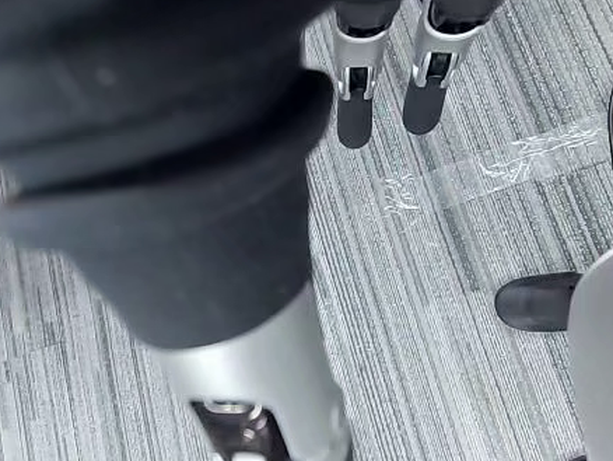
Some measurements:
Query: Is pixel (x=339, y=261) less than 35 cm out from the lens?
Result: no
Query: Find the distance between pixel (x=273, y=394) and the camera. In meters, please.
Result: roughly 0.067 m
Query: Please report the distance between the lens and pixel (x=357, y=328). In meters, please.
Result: roughly 0.640 m
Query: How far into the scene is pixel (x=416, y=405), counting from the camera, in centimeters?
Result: roughly 60.3 cm
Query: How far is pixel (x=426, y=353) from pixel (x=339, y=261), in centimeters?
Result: roughly 17.8 cm
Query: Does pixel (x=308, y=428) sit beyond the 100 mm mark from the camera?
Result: no
